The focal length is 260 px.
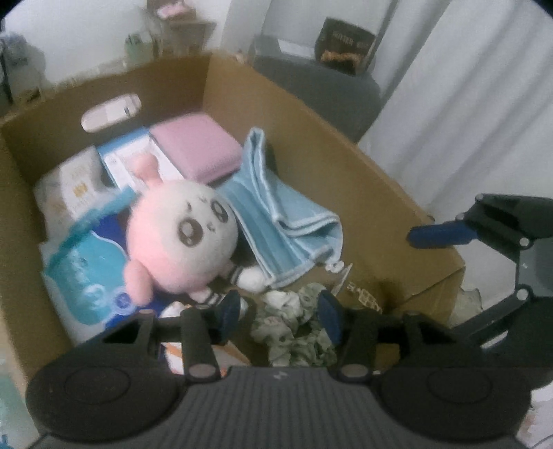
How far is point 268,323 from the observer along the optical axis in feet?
0.61

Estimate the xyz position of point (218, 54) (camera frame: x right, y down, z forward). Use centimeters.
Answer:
(-7.6, -21.4, 24.5)

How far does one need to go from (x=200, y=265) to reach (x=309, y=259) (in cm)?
10.0

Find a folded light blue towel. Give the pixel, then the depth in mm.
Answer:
[277, 203], 200 mm

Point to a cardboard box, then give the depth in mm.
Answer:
(363, 186), 224 mm

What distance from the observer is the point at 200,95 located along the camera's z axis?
28.9 centimetres

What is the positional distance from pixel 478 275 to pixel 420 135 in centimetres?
61.6

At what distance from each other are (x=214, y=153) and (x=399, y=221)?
19.7 centimetres

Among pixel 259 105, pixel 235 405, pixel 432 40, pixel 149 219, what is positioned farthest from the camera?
pixel 432 40

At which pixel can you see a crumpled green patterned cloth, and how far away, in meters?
[294, 328], 0.190 meters

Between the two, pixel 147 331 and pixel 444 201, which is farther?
pixel 444 201

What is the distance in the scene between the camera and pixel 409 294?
22.2 centimetres

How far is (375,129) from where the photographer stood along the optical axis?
1042 millimetres

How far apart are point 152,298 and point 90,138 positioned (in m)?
0.21

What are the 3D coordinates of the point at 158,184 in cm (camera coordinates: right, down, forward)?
(-8.9, -3.5, 16.7)

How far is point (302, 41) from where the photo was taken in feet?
3.38

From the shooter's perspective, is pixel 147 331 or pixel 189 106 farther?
pixel 189 106

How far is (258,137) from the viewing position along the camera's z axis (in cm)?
22.0

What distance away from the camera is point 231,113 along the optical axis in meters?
0.28

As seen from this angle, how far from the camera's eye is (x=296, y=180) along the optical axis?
0.892 ft
